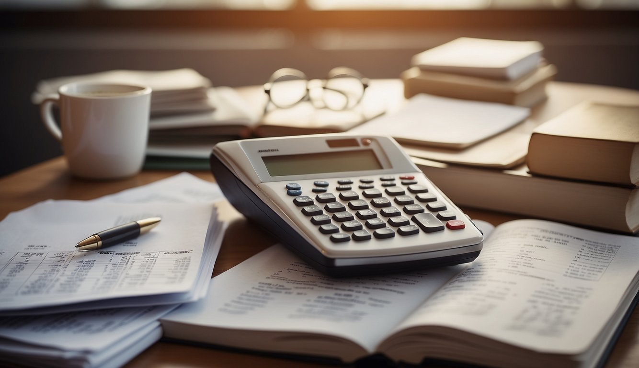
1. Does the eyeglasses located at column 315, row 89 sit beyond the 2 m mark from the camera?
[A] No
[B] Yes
[A] No
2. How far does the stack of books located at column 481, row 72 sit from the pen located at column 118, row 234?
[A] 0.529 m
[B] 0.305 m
[A] 0.529 m
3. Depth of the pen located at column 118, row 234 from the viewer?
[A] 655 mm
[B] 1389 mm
[A] 655 mm
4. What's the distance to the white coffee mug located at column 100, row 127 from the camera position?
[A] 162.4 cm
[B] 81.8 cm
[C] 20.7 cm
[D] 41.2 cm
[B] 81.8 cm
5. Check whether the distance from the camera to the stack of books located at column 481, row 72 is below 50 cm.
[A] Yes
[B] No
[B] No
